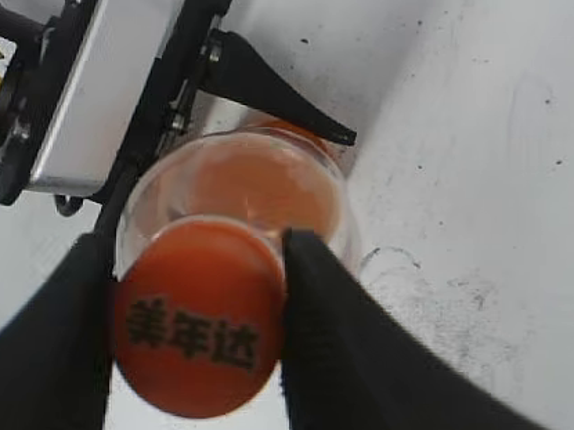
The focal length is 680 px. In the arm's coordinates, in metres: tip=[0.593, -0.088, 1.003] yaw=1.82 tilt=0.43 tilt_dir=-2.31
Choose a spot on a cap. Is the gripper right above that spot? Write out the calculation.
Cap: at (198, 320)
Where the gripper would land: (199, 289)
Gap right in the picture ~ 0.003 m
Gap up in the picture ~ -0.001 m
Picture right, in the arm's axes = (cos(yaw), sin(yaw)) = (cos(1.82), sin(1.82)) = (-0.247, 0.969)
Picture up, in the arm's axes = (-sin(yaw), cos(yaw)) = (-0.969, -0.247)
Move = gap right * picture right + gap up * picture up = 0.003 * (-0.247, 0.969) + (-0.001) * (-0.969, -0.247) = (0.000, 0.003) m
Target = tip + move = (0.593, -0.088) + (0.000, 0.003) = (0.593, -0.085) m
Distance to move = sqrt(0.000**2 + 0.003**2) = 0.003 m
Lined up (within 0.02 m)? 0.003 < 0.02, so yes
